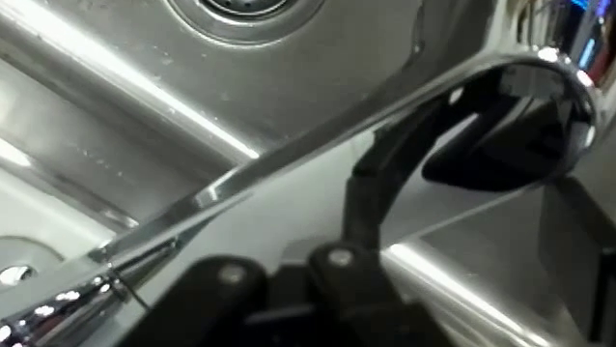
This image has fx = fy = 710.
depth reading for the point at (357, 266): 122 millimeters
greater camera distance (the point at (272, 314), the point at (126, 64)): the point at (126, 64)
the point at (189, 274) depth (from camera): 119 millimeters
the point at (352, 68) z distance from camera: 482 millimeters
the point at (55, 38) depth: 444 millimeters
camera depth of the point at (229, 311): 109 millimeters
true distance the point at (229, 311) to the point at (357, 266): 25 millimeters
